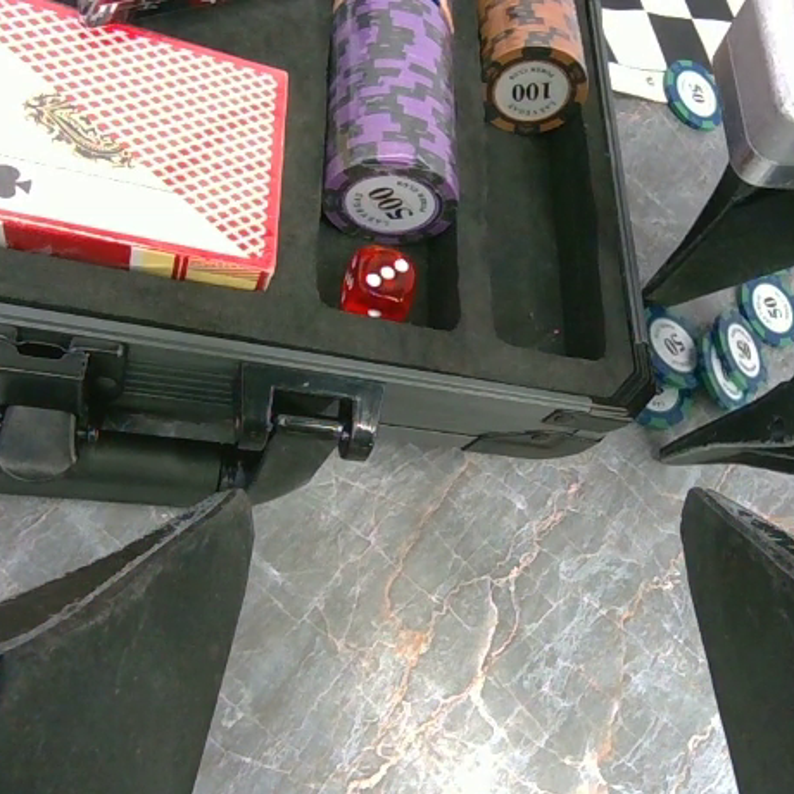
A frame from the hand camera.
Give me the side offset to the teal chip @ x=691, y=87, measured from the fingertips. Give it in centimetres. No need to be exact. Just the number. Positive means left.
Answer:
-12
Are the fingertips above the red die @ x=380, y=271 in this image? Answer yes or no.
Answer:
no
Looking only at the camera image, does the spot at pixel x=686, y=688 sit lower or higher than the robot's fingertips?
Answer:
lower
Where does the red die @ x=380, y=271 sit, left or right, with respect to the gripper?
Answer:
left
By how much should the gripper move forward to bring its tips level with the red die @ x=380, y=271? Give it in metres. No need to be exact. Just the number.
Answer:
0.08
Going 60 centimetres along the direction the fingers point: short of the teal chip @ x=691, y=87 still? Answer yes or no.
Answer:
no
